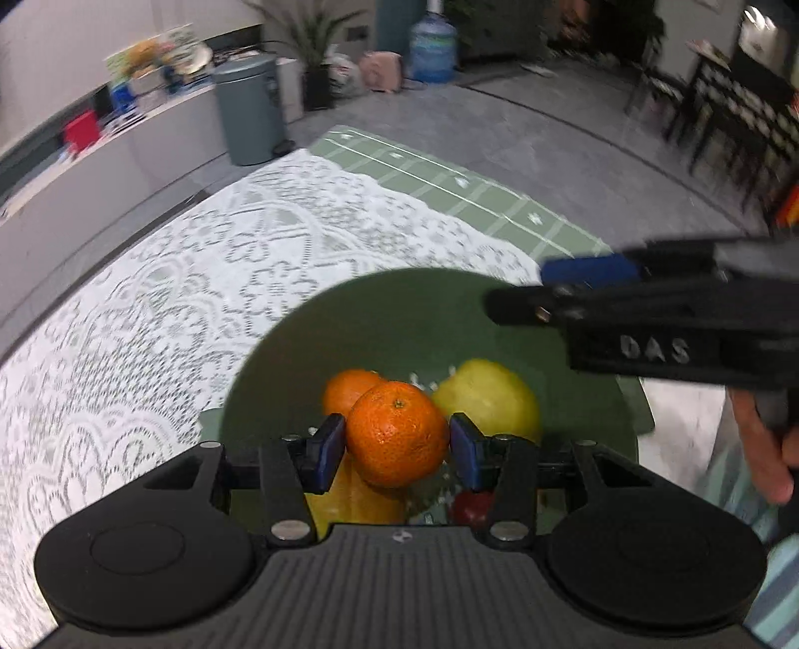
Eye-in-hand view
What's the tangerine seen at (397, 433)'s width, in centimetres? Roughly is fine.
approx. 4 cm
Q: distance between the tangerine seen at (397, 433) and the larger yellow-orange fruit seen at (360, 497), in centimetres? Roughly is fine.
approx. 5 cm
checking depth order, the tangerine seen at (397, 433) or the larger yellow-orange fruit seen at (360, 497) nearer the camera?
the tangerine
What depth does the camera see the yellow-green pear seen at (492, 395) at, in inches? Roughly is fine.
approx. 7 in
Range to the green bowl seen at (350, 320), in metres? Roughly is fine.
approx. 0.21 m
